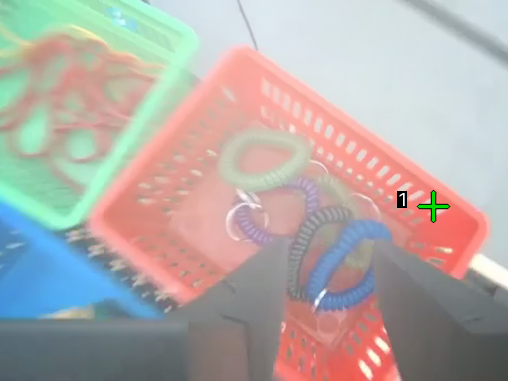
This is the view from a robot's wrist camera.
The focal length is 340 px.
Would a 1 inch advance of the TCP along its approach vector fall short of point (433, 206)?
yep
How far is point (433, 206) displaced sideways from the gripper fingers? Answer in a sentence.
The sideways correction needed to align the end effector with point (433, 206) is 2.1 inches to the right.
